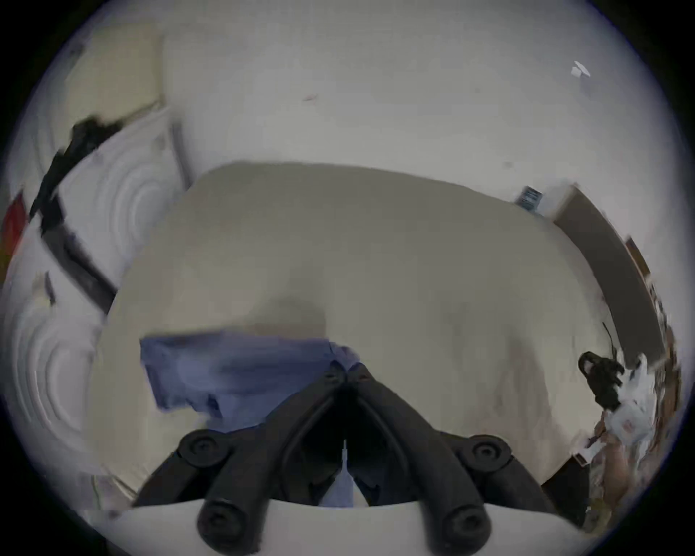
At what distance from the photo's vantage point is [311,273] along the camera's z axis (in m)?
0.419

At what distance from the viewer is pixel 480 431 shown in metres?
0.263

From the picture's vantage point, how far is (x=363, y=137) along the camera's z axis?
2.355ft

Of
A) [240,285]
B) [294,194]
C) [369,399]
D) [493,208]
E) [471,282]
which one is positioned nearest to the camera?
[369,399]

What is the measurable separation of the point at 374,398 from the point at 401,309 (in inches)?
13.24

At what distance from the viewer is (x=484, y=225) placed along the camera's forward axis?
0.650m

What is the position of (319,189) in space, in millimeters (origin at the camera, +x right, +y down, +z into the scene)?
(-94, -291, 627)

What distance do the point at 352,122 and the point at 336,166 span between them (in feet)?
0.659

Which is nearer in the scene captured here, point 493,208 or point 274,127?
point 274,127

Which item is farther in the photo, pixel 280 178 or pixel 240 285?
pixel 280 178

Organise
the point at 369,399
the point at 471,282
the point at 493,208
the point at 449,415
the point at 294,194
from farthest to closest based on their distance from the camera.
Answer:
the point at 493,208, the point at 294,194, the point at 471,282, the point at 449,415, the point at 369,399

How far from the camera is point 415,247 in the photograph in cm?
50.9

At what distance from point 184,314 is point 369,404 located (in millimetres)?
419

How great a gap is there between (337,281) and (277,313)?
5.24 inches

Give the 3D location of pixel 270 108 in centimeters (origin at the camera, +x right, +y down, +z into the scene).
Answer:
(-30.8, -67.9, 59.1)

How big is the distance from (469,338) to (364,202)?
1.564 ft

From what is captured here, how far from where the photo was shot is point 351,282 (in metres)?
0.418

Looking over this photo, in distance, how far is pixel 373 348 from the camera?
0.345 metres

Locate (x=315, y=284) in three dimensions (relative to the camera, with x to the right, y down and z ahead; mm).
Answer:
(-65, 11, 405)

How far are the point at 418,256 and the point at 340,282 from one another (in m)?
0.213

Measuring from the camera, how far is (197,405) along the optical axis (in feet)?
0.759

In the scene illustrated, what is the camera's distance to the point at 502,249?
0.581 meters
